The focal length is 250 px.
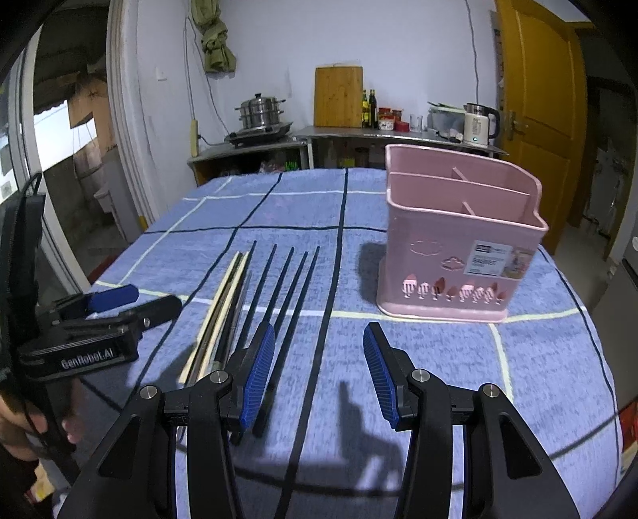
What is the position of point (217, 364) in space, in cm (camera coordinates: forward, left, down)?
(18.9, 8.6, 8.3)

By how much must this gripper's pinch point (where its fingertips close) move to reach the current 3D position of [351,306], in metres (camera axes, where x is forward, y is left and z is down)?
(0.105, -0.032, 0.000)

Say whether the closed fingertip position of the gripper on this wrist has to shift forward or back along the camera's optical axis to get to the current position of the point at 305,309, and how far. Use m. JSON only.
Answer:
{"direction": "forward", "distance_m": 0.108}

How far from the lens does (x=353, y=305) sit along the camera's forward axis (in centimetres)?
23.5

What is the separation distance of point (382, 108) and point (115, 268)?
1591mm

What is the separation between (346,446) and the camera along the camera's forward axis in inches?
5.22

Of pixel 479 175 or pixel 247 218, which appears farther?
pixel 247 218

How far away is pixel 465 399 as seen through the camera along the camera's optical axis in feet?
0.21

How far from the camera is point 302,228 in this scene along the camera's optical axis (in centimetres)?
35.9

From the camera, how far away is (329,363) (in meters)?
0.19

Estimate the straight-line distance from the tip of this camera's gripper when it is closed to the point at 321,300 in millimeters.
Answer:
117

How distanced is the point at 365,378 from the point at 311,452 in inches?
2.78

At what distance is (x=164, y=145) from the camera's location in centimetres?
100.8

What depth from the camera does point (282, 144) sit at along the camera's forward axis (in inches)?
44.35

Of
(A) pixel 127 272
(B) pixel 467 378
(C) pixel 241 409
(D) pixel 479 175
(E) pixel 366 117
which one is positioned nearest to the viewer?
(C) pixel 241 409

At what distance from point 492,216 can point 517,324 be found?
4.50 inches

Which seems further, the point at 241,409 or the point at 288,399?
the point at 288,399

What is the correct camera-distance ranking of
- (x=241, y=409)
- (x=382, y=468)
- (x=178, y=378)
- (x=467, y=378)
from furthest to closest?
(x=178, y=378) > (x=467, y=378) > (x=382, y=468) > (x=241, y=409)

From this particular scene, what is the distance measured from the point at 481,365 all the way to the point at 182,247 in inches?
16.44

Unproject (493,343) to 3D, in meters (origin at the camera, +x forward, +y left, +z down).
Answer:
(0.176, -0.163, 0.069)

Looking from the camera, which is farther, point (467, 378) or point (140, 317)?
point (467, 378)

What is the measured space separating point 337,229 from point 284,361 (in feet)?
0.68

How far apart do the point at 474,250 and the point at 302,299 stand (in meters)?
0.17

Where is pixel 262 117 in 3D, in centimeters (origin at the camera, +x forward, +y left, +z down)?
(119.3, 30.9, -86.3)

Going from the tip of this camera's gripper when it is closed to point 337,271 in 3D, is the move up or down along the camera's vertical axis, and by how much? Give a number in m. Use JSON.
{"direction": "up", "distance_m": 0.033}

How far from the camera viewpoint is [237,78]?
127.6cm

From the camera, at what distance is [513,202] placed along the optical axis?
167mm
